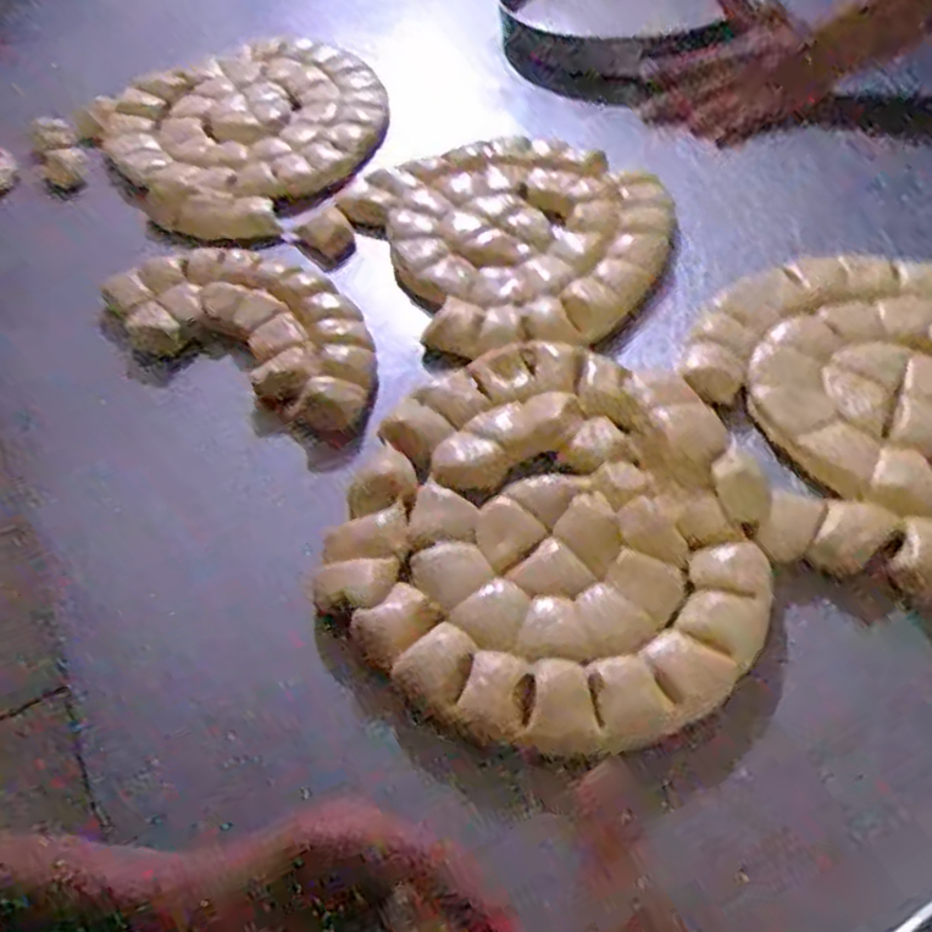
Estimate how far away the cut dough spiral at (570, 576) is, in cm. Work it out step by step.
Endpoints: (313, 578), (774, 578)
Real size ≈ 29.5 cm
Size in the image = 774 - 313 = 461 px
Focal length ≈ 860 px
Depth = focal length · real size / size in the image = 860 · 29.5 / 461 = 55.0 cm
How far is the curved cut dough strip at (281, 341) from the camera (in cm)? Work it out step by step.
Endpoints: (105, 282), (373, 403)
Real size ≈ 24.2 cm
Size in the image = √((373 - 105)² + (403 - 282)²) = 294 px
Depth = focal length · real size / size in the image = 860 · 24.2 / 294 = 70.8 cm
